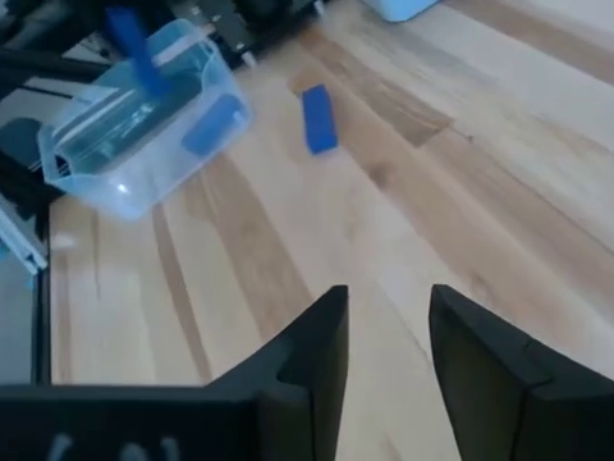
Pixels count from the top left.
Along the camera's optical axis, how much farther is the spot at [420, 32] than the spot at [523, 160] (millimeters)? 131
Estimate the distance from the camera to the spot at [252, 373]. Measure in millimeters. 63
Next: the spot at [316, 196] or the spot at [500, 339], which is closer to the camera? spot at [500, 339]
